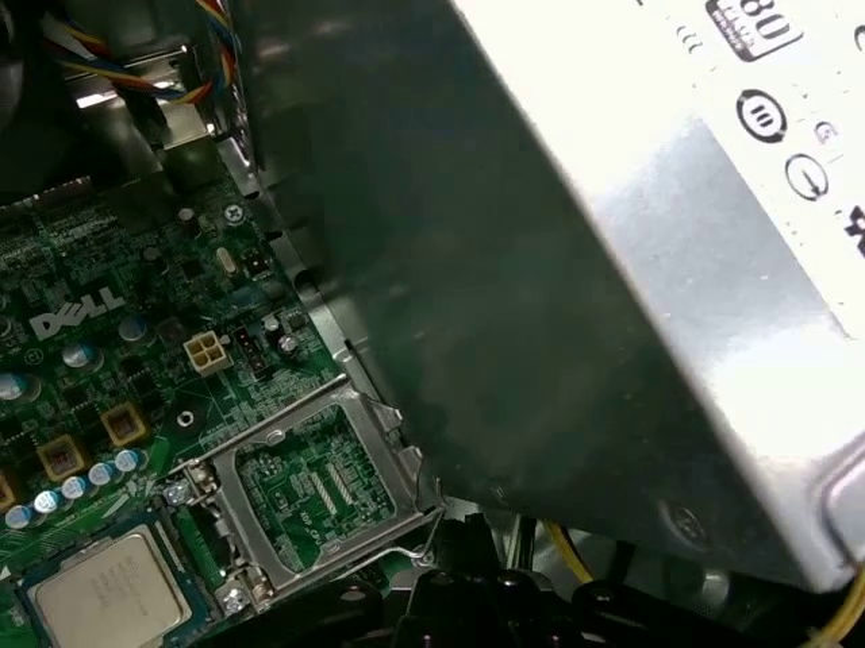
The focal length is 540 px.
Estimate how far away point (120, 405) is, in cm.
15.6
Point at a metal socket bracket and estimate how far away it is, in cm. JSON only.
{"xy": [371, 417], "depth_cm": 18.1}
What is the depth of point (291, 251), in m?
0.194
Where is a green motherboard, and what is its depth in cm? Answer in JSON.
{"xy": [157, 331], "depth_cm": 16.7}
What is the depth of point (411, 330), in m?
0.119
